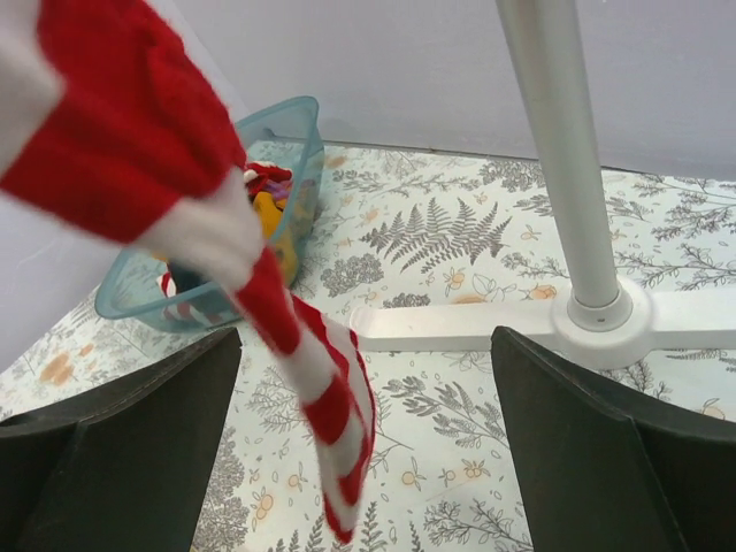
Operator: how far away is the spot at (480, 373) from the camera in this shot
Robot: 0.312 metres
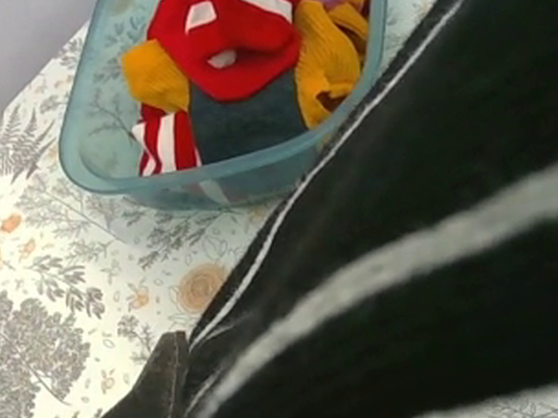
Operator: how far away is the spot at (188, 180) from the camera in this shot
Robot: 0.460 metres
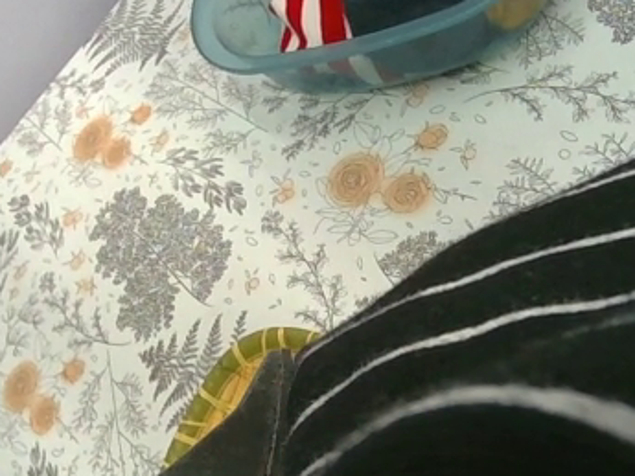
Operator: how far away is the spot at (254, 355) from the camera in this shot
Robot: 0.406 metres
